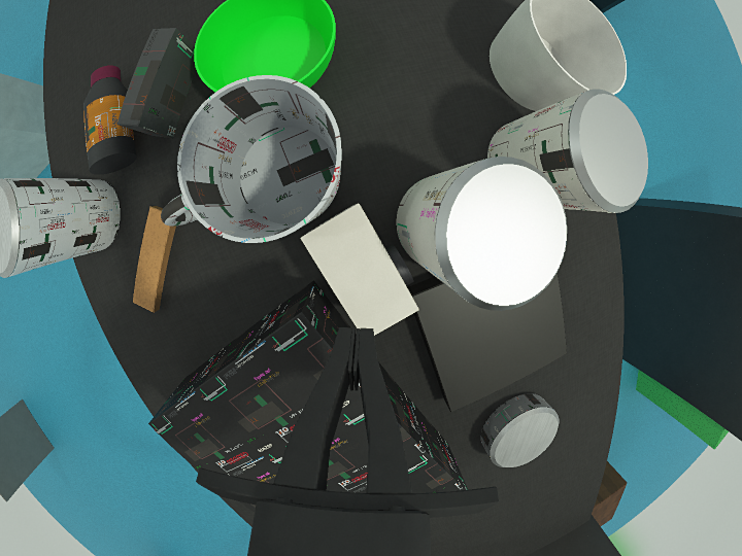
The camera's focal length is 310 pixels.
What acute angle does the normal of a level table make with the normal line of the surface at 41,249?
about 90°
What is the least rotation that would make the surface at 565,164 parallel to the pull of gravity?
about 0°
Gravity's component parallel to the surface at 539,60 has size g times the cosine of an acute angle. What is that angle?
about 1°
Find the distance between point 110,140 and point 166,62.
about 0.07 m
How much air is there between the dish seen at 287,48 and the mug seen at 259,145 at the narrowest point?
about 0.01 m
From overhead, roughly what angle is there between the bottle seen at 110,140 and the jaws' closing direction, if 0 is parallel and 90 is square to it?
about 75°
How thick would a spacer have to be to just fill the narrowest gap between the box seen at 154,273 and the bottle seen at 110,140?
about 0.05 m
